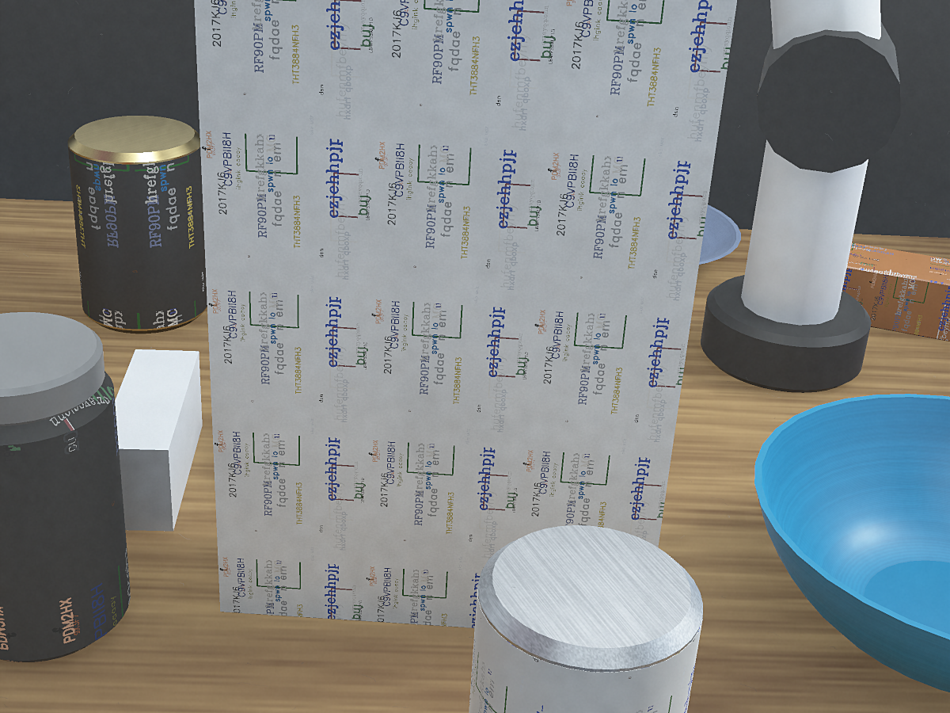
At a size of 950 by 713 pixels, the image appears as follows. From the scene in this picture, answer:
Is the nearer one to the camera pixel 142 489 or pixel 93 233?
pixel 142 489

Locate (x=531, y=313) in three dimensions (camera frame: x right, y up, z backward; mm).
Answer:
(21, 16, -489)

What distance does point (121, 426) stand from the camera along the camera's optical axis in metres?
0.602

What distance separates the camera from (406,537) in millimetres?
537

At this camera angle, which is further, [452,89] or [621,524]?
[621,524]

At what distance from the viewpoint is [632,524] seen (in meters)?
0.530

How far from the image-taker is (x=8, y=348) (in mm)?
493

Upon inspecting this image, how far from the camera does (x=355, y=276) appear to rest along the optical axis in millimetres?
484

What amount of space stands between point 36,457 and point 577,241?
0.208m

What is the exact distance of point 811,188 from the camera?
28.25 inches

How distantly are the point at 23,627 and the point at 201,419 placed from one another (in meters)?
0.193

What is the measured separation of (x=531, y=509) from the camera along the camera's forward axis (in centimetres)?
52.8

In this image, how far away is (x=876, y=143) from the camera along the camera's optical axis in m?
0.687

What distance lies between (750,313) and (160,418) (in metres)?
0.343

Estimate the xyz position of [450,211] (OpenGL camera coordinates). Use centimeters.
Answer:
(-0.9, 5.1, -47.1)

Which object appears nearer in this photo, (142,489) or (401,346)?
(401,346)

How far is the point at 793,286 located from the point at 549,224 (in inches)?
12.26
